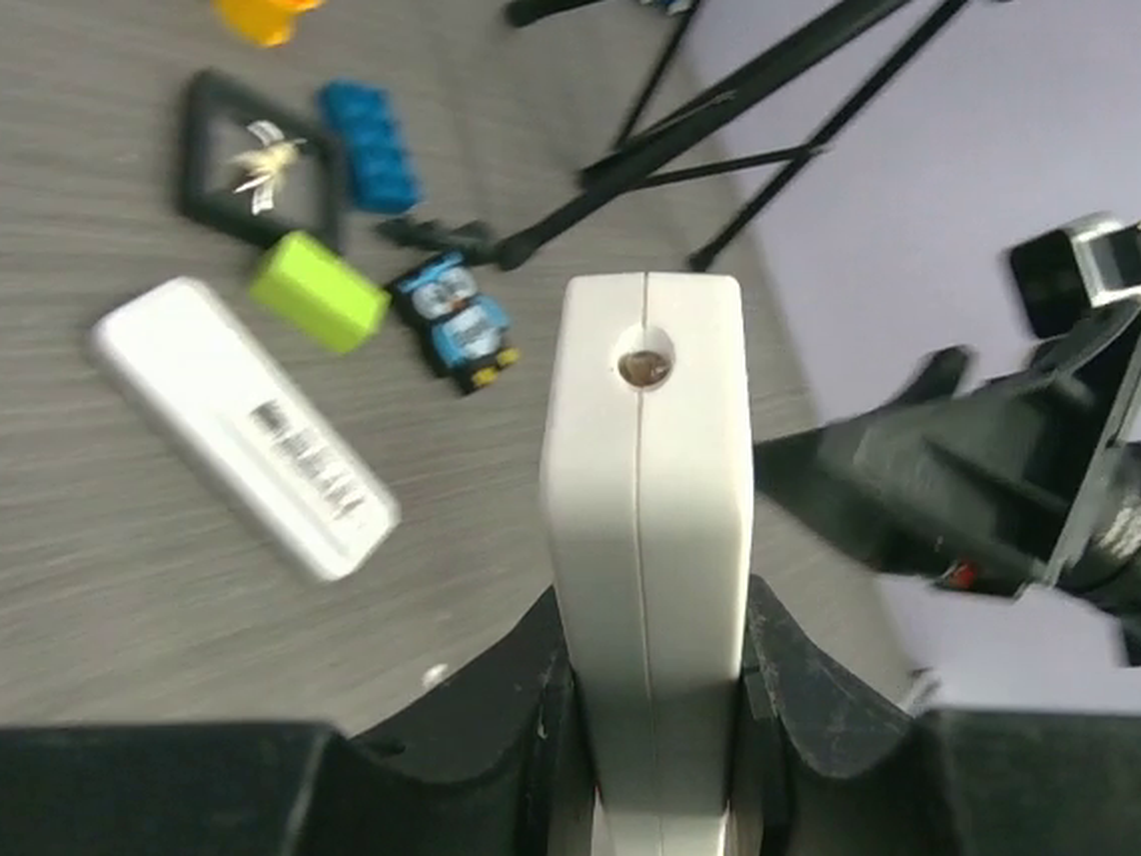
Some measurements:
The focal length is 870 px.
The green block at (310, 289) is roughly 3.5 centimetres across.
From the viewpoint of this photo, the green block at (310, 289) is 37.5 centimetres away.
